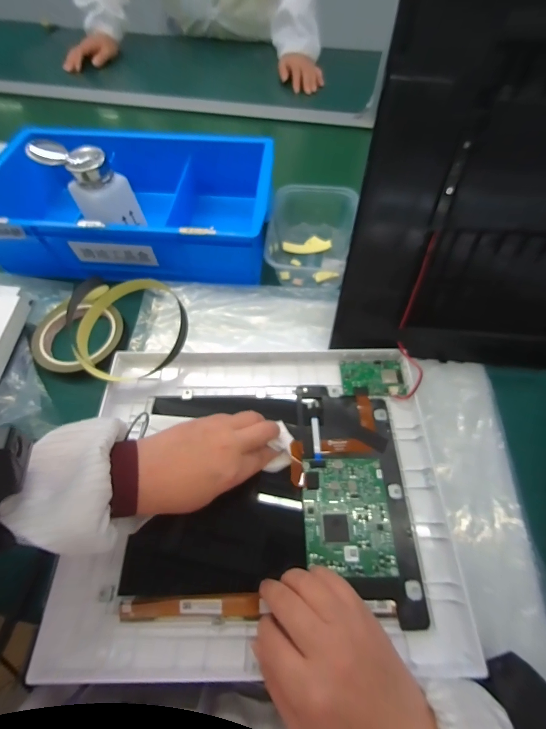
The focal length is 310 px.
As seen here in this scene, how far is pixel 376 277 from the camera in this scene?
280mm

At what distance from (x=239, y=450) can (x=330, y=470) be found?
0.090 meters

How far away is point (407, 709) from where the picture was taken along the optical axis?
0.179 meters

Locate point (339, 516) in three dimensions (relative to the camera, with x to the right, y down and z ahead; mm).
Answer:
(56, 128, 260)

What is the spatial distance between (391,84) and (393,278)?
0.134 m

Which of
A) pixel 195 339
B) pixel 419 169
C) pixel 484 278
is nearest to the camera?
pixel 419 169

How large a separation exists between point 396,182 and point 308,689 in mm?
331

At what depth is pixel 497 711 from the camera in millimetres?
182

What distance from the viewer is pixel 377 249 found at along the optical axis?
0.266 meters

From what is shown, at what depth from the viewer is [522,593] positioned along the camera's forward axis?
24.6 cm

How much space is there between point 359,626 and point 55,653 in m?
0.211

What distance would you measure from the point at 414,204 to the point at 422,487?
241mm

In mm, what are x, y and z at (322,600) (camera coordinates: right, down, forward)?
(32, 152, 200)

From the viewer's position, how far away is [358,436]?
0.297m

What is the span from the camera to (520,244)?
26.7 cm

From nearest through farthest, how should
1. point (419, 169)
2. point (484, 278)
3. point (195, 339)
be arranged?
point (419, 169) < point (484, 278) < point (195, 339)

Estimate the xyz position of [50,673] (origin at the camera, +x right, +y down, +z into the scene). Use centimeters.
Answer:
(-15.2, 21.0, 21.1)

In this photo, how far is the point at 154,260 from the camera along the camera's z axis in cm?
38.6

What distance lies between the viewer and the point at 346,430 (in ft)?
0.985

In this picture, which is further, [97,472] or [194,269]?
[194,269]

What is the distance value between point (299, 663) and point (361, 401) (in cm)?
20.7

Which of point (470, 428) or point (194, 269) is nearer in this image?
point (470, 428)
